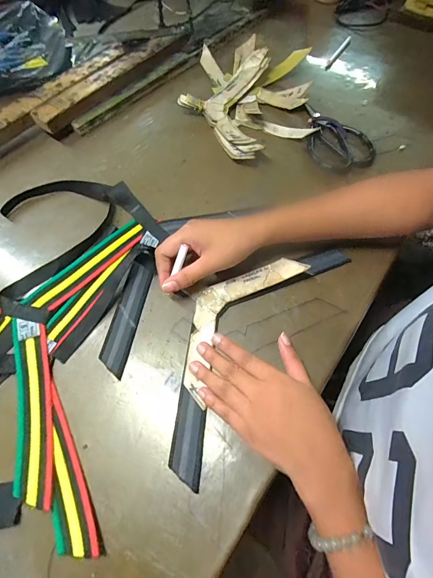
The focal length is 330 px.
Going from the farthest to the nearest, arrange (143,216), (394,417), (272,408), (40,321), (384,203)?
1. (143,216)
2. (40,321)
3. (384,203)
4. (272,408)
5. (394,417)

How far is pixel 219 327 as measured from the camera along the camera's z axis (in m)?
0.375

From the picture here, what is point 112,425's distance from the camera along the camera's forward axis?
1.128 feet

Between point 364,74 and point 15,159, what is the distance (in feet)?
2.100

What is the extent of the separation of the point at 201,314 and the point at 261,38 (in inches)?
22.58

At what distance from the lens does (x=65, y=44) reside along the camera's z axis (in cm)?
56.1

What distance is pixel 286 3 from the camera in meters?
0.637

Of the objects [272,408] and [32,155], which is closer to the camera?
[272,408]

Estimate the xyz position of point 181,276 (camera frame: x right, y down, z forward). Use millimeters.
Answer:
(-36, -17, 357)

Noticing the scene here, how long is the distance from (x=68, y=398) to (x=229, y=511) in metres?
0.187

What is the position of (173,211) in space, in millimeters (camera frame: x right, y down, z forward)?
(-57, -110, 445)

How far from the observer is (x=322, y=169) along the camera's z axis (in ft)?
1.519

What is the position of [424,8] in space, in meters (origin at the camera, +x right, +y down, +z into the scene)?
(0.457, -0.617, 0.607)

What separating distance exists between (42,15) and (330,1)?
0.631 metres

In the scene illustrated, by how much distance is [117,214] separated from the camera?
44.5 cm

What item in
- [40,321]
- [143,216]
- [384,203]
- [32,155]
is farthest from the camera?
[32,155]

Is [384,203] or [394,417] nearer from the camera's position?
[394,417]

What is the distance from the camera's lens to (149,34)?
56.3 centimetres

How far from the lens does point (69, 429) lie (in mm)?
345

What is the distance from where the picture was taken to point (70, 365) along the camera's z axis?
1.213 feet

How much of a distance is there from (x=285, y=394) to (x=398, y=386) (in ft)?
0.319

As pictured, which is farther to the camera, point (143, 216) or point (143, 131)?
point (143, 131)

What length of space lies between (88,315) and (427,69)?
2.501 ft
